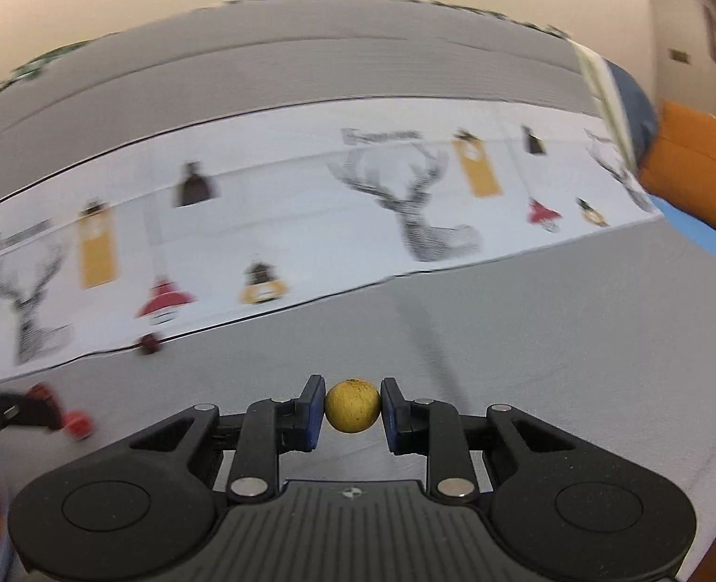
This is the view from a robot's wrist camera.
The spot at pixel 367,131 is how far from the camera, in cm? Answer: about 50.2 cm
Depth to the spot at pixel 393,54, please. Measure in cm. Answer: about 50.8 cm
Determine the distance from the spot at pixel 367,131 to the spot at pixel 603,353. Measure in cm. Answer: about 44.3 cm
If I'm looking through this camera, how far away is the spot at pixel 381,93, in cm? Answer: about 50.6 cm
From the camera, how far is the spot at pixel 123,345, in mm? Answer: about 352 mm
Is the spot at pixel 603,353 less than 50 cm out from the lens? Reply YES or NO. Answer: YES
